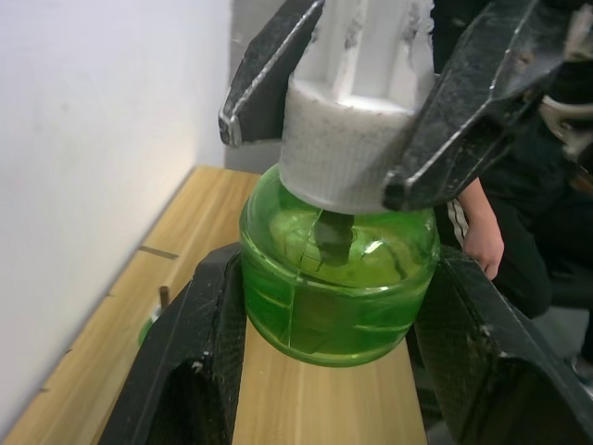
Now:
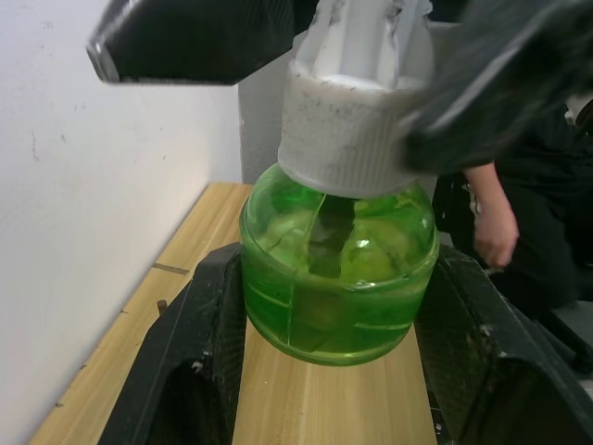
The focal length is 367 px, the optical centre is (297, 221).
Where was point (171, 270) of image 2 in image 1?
[159, 254]
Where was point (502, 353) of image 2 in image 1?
on the gripper
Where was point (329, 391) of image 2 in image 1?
[322, 383]
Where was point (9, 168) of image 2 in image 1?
[10, 137]
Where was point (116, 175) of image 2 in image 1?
[112, 152]
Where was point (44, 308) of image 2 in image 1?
[33, 288]
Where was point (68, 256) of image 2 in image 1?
[60, 235]
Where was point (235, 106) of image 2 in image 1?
[225, 89]
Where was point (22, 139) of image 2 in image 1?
[25, 107]
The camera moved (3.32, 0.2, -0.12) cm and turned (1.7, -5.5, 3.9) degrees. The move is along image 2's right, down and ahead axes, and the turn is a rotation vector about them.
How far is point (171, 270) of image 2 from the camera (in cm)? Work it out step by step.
Match in image 1: (159, 254)
Lens distortion: small
Without the rotation = (159, 254) rotated by (-1.7, 5.5, -3.9) degrees = (200, 272)
Disparity in x = 200 - 171 = 29 px
Pixels from centre = 200 - 297 = -97 px
Depth = (focal length * move right - pixels from centre * move ahead) / disparity = (367 * 3.32 - (-97) * (-0.12)) / 29 = (1218.44 - 11.64) / 29 = 1206.8 / 29 = 41.6 cm
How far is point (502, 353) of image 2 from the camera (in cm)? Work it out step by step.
Match in image 1: it moves with the camera, so can't triangulate
Depth ~ 5.6 cm
